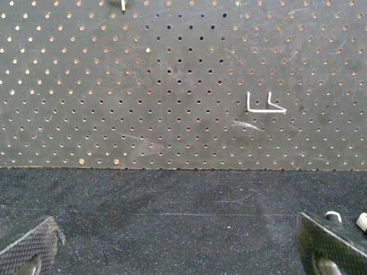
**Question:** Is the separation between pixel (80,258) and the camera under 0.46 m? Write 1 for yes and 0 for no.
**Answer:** 1

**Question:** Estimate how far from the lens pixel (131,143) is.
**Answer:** Around 0.354 m.

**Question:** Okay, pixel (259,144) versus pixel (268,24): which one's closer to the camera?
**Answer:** That's pixel (268,24).

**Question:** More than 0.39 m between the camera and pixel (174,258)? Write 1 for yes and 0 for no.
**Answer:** 0

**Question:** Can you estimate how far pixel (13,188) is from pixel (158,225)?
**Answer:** Around 0.212 m.

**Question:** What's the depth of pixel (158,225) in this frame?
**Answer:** Looks like 0.284 m.

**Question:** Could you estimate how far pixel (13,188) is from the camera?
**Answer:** It's about 0.326 m away.

